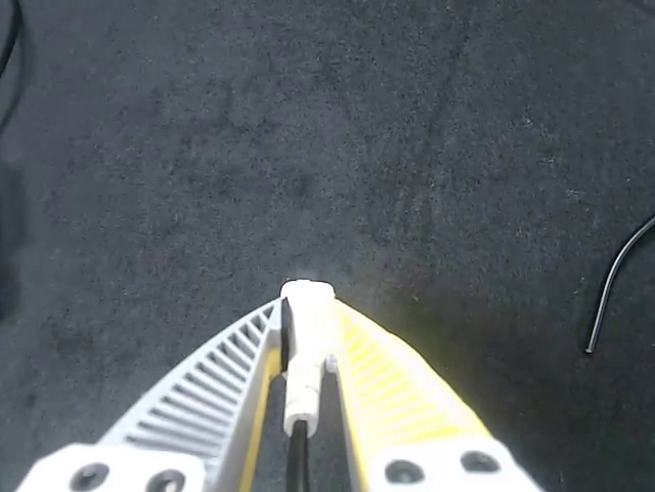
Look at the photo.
[INFO] 3D dist the point at column 303, row 296 to the point at column 556, row 308: 12cm
[INFO] the point at column 131, row 303 depth: 21cm
[INFO] the point at column 379, row 380/the point at column 556, row 308 farther from lens: The point at column 556, row 308
[INFO] the point at column 303, row 296 depth estimate: 14cm
[INFO] the point at column 308, row 369 or the point at column 631, row 286 in front: The point at column 308, row 369
